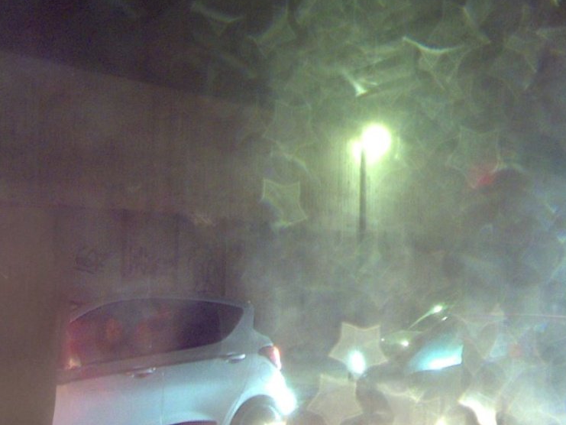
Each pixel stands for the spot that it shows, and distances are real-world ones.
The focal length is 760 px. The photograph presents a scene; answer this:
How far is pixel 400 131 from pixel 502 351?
1440 cm

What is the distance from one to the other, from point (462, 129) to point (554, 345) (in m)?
14.3

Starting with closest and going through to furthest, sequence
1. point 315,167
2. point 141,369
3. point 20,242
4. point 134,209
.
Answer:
point 141,369 → point 20,242 → point 134,209 → point 315,167

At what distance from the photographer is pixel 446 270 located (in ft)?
61.9

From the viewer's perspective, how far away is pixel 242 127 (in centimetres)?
1451

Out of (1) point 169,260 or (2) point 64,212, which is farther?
(1) point 169,260

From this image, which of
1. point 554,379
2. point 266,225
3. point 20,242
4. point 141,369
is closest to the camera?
point 554,379

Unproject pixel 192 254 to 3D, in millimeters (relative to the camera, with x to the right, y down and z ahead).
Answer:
(-1620, 722, 13552)

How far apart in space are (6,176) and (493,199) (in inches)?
527

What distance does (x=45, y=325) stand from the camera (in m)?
5.22

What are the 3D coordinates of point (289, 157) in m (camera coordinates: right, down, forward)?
(0.12, -1.05, 15.33)

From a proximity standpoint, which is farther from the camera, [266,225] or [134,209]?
[266,225]

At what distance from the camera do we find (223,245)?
14063 millimetres

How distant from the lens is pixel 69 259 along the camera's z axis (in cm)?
1191

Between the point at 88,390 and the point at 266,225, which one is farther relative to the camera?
the point at 266,225

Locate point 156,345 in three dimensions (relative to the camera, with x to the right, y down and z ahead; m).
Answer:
(-0.97, 0.98, 5.76)

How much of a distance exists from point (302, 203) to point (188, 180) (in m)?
2.82

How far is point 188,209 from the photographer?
13595 millimetres

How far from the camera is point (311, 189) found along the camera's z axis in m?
15.7

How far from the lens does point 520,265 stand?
2126 cm

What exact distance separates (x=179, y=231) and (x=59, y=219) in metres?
2.24

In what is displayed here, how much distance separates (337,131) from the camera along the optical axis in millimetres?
16356

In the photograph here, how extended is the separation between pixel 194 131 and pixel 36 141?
300 cm
